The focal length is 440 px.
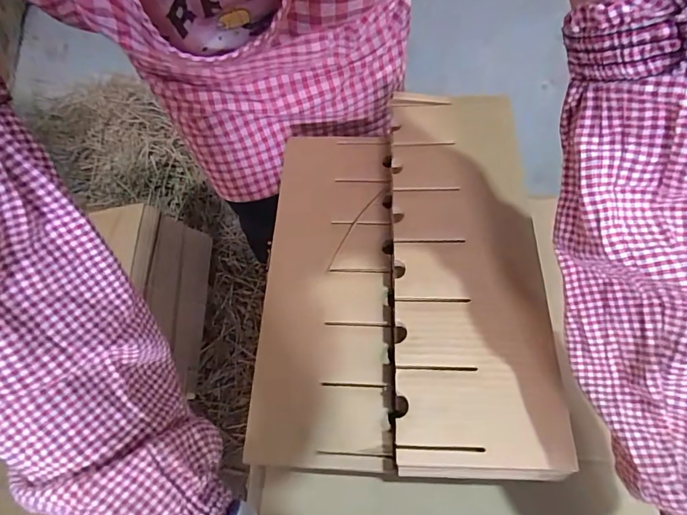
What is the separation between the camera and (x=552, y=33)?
4.722 feet

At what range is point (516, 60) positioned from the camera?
57.24 inches

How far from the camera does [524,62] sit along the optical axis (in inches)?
57.05

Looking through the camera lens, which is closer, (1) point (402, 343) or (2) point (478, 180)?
(1) point (402, 343)

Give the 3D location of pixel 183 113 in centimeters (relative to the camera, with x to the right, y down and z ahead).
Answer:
(-20.5, -18.5, 56.6)

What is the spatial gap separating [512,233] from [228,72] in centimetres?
36.3

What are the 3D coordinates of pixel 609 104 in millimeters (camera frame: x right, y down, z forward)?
(126, -73, 211)

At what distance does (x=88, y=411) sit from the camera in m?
0.228

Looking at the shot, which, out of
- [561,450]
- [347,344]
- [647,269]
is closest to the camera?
[647,269]

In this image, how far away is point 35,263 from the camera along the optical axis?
215 mm

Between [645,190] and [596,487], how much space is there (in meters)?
0.316

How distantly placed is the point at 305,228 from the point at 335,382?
0.174m

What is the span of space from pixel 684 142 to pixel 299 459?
349mm

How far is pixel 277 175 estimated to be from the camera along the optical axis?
686 millimetres

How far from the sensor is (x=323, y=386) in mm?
412

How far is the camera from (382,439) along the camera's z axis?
0.392 meters

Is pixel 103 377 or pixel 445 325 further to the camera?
pixel 445 325

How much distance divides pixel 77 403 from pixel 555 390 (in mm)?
323

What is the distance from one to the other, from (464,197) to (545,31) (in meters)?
1.313

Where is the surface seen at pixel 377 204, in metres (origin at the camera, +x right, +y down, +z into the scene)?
(0.039, -0.061, 0.508)

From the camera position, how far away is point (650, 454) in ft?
0.778

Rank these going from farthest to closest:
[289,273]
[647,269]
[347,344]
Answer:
[289,273] > [347,344] > [647,269]
